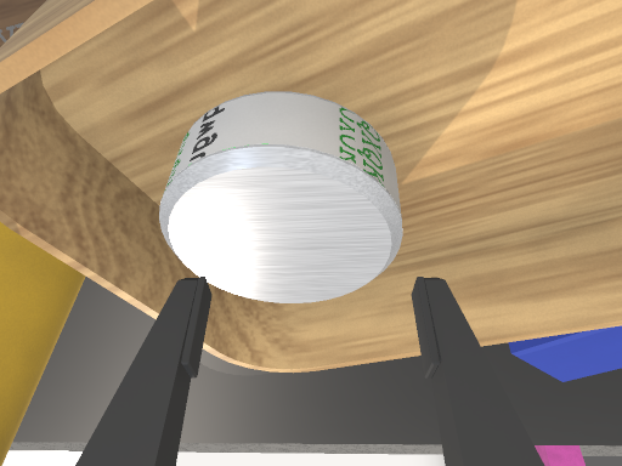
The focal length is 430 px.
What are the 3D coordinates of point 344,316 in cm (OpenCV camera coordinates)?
(1.7, 4.2, 21.7)

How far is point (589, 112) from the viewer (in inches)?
5.60

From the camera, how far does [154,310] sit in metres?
0.170

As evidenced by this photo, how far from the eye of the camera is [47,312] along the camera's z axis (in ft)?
0.588

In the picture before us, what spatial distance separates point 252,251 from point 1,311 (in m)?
0.098

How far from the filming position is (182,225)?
14.2 cm

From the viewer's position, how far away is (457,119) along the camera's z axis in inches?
5.77

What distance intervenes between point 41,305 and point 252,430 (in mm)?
377

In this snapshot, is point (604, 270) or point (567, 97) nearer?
point (567, 97)

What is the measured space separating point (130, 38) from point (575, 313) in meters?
0.187

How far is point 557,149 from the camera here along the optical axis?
0.508ft

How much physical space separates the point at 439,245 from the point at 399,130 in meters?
0.072

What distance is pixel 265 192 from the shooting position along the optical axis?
0.420 ft

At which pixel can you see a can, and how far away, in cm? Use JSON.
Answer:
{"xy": [283, 199], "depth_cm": 13.0}

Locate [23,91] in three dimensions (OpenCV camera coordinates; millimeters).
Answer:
(-88, -44, 132)

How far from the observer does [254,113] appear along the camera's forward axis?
13.0 cm

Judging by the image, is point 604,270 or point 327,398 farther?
point 327,398

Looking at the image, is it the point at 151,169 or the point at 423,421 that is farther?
the point at 423,421

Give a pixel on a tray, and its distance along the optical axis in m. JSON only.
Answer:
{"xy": [424, 78], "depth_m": 0.135}
